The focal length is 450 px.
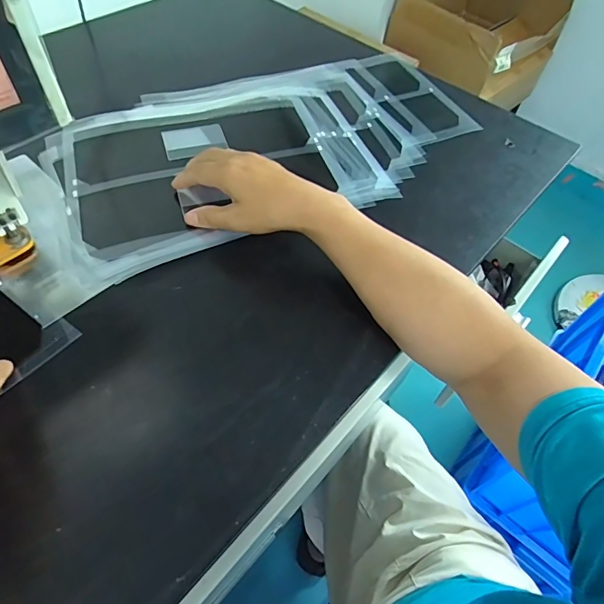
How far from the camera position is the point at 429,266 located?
1.201ft

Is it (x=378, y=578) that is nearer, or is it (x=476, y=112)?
(x=378, y=578)

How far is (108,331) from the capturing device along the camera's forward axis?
15.30 inches

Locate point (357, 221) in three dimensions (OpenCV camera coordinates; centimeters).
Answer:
(4.5, -6.6, 36.9)

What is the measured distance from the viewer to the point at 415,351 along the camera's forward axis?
37.0cm

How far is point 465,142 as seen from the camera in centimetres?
57.4

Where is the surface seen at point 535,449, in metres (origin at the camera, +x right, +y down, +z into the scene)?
(0.153, 0.096, 0.297)

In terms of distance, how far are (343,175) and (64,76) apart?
907 millimetres

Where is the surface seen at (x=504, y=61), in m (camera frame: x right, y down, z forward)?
(0.604, -0.718, 1.341)

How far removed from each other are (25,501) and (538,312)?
1.696 metres

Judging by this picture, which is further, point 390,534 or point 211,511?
point 390,534

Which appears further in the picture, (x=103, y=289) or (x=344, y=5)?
(x=344, y=5)

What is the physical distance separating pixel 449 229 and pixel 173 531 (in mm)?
377

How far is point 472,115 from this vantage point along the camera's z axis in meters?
0.607

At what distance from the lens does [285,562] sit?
970 millimetres

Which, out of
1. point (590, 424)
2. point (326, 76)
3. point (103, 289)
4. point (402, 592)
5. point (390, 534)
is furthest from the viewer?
point (326, 76)

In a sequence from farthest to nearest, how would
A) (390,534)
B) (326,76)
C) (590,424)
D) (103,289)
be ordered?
(326,76)
(390,534)
(103,289)
(590,424)

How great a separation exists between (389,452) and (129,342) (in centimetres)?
42.0

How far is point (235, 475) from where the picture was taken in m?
0.322

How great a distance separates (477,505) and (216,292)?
65.5 cm

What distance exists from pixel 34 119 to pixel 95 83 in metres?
0.940

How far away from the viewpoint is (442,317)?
13.76 inches

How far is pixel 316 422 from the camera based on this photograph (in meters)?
0.348
